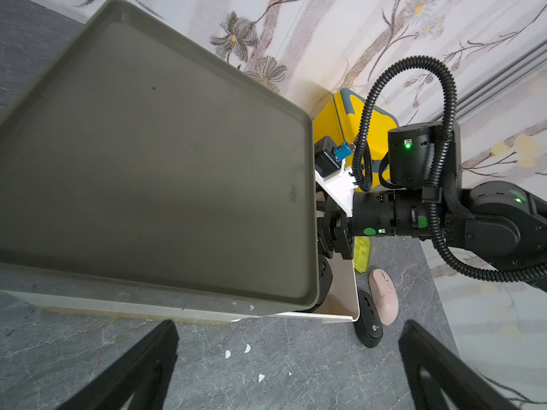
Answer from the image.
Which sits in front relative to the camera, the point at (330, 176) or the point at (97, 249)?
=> the point at (97, 249)
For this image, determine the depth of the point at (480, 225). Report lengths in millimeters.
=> roughly 202 mm
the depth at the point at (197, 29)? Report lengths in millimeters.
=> roughly 473 mm
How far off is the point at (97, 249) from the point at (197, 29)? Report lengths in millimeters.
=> roughly 504 mm
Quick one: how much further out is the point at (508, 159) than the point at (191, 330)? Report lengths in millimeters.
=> roughly 310 mm
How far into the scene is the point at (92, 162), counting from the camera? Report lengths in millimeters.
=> roughly 138 mm
